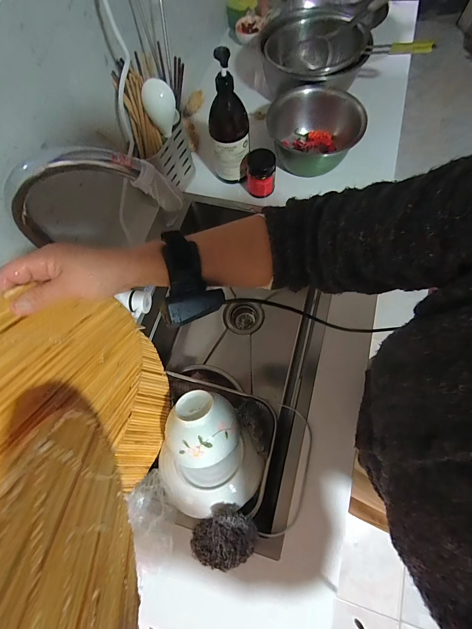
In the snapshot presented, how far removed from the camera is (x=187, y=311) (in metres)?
0.32

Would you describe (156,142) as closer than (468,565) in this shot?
No

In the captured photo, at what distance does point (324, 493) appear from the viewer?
0.50 metres

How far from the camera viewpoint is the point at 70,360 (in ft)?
1.15

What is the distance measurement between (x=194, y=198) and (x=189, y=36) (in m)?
0.56

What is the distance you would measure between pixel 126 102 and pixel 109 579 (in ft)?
2.43

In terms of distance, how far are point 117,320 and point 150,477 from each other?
305mm

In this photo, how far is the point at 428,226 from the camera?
21.7 centimetres

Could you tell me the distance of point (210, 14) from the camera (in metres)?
0.86

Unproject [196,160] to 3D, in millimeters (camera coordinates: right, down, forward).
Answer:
(-103, -401, 775)

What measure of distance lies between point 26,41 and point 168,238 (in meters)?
0.34

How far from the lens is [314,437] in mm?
533

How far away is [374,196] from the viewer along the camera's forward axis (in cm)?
26.3

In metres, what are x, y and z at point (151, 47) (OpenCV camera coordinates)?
(-0.170, -0.539, 0.606)

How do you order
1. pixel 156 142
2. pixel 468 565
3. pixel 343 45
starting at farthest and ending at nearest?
pixel 343 45 > pixel 156 142 > pixel 468 565

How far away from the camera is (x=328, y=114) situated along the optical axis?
2.389 ft

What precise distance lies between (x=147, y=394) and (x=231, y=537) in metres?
0.27

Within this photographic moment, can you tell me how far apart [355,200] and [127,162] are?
9.05 inches

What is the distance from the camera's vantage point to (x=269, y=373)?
117.1 cm

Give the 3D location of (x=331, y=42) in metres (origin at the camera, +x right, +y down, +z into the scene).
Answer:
(0.244, -0.689, 0.754)

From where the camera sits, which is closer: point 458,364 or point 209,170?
point 458,364

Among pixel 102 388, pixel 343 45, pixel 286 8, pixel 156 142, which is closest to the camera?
pixel 102 388

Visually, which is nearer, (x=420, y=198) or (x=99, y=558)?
(x=420, y=198)
